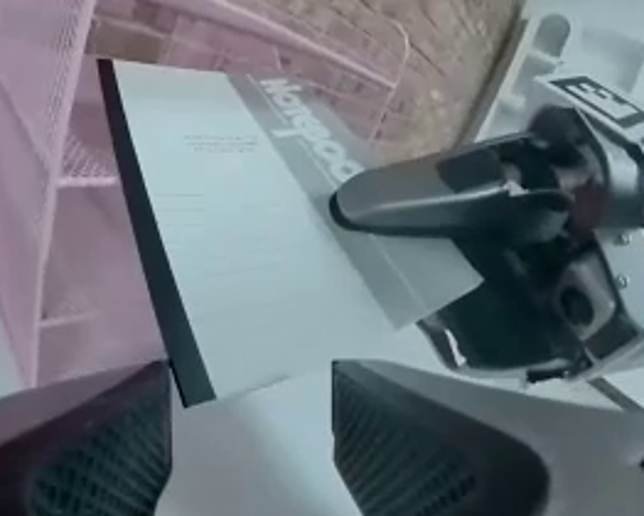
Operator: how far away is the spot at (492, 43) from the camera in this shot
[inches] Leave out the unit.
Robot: 72.6
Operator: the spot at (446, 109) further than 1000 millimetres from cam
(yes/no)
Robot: yes
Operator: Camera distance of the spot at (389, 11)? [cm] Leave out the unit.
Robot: 90.2
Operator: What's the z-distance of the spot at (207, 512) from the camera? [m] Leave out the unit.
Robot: 0.198
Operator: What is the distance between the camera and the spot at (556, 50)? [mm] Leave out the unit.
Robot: 1786
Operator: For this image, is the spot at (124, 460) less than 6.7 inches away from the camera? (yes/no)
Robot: yes
